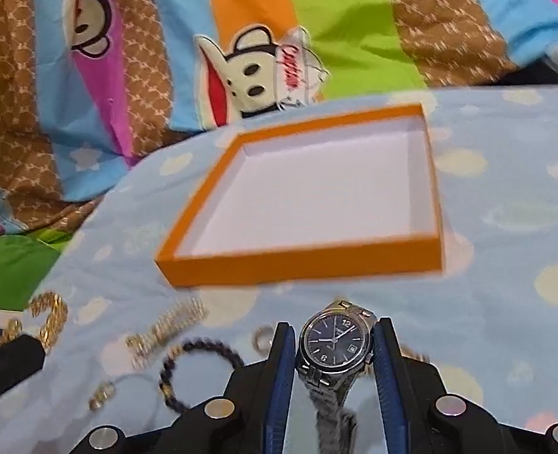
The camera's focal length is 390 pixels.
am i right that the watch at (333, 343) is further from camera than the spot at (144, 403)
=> nope
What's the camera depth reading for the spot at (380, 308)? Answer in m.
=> about 0.223 m
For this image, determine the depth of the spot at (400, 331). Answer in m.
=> about 0.207 m
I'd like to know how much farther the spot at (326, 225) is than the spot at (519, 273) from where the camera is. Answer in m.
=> about 0.103 m
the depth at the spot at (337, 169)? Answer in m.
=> about 0.367 m
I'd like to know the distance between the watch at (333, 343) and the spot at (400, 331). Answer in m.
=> about 0.118 m
